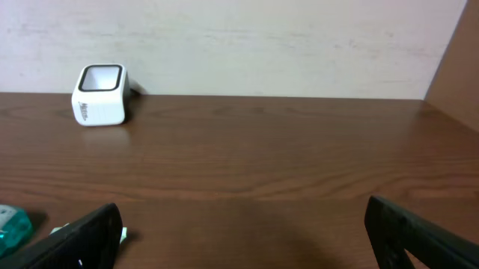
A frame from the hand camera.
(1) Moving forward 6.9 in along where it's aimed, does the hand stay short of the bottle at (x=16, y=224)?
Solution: No.
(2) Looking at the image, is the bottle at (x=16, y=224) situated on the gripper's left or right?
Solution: left
